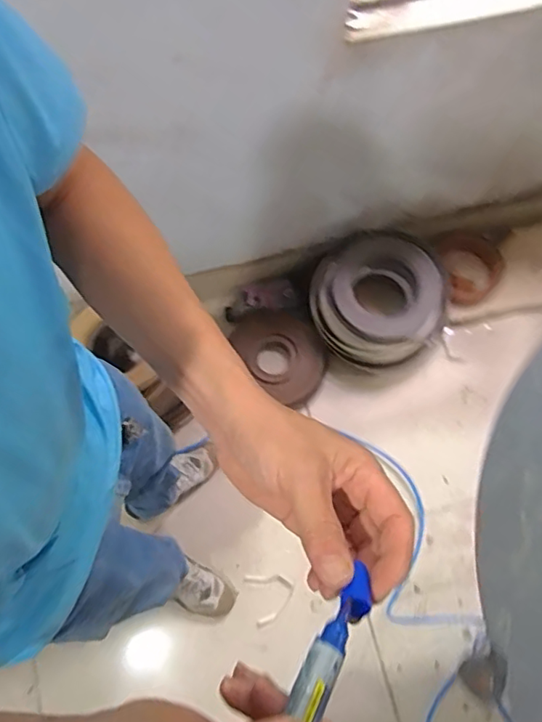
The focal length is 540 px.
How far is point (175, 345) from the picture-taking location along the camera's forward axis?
379 millimetres

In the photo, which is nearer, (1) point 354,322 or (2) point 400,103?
(2) point 400,103

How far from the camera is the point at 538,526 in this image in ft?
1.889

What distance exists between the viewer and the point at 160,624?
128.2cm

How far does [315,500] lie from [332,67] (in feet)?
2.670

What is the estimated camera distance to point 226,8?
745mm

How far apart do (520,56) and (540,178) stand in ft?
1.607

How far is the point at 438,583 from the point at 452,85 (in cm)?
112.3

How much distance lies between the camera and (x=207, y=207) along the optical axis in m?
1.135

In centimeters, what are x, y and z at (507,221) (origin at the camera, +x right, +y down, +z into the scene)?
(66.0, -38.8, 151.3)

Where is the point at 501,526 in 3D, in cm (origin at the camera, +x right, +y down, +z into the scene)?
(24.6, 17.7, 57.9)

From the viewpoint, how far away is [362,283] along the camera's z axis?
153.9 centimetres

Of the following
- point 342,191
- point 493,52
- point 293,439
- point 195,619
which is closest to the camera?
point 293,439

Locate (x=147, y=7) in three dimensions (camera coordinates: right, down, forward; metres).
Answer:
(-0.166, -0.475, 0.730)

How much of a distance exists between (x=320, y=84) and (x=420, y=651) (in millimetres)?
1278

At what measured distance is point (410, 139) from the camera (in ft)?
3.621

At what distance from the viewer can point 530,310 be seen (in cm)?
150.8

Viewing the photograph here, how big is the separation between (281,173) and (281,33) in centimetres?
30.4

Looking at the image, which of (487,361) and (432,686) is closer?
(432,686)

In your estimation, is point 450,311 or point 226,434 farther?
point 450,311

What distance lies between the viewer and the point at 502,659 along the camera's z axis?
21.51 inches

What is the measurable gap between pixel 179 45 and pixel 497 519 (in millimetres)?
752

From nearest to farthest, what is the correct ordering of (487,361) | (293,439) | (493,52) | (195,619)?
(293,439)
(493,52)
(195,619)
(487,361)
